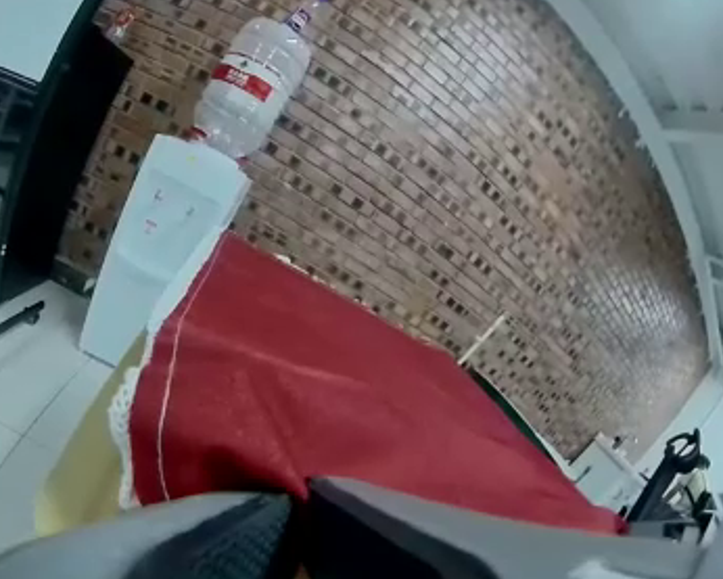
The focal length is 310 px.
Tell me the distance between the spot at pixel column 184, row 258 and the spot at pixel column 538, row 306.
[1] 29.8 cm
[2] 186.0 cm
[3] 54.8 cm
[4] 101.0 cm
2
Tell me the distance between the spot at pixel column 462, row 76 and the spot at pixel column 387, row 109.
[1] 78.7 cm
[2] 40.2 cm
2
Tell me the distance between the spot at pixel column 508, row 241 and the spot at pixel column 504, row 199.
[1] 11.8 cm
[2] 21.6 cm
2
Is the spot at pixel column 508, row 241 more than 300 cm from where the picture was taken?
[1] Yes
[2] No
2
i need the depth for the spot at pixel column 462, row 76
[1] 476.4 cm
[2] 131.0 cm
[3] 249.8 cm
2
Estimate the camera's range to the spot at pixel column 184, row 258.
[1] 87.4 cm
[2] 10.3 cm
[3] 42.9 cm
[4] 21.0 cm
1
